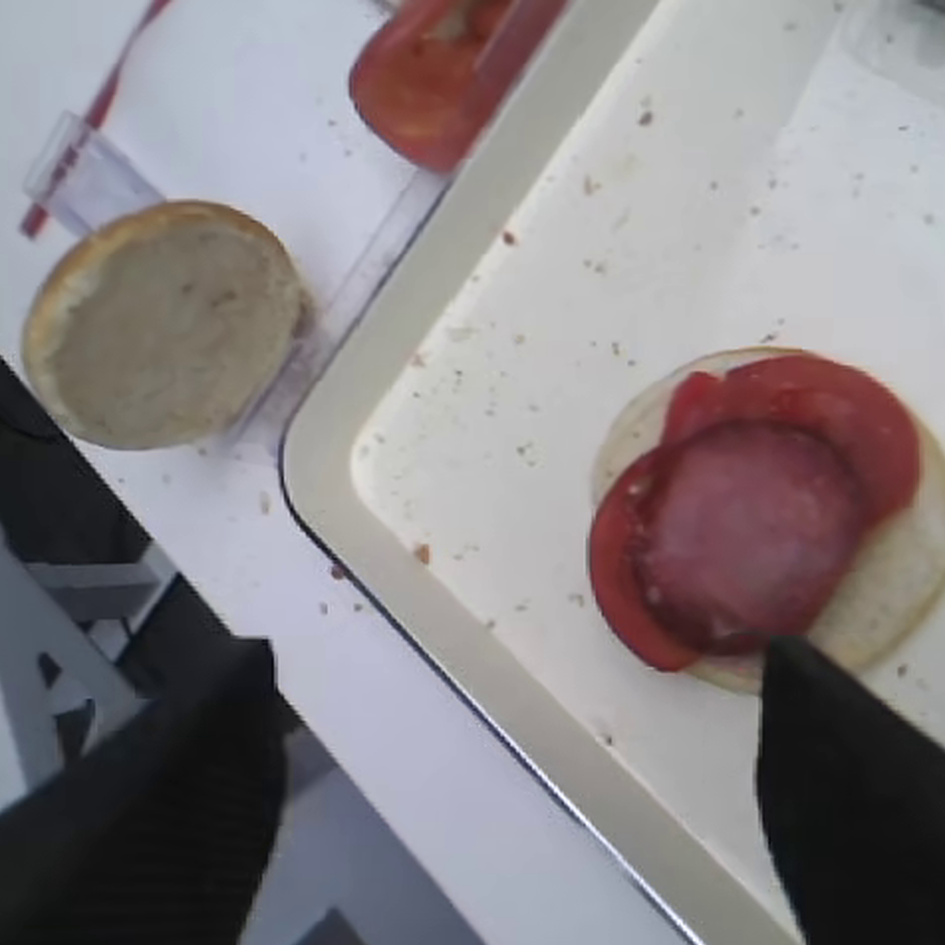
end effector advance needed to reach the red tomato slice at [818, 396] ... 12.6cm
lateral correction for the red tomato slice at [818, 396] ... Right
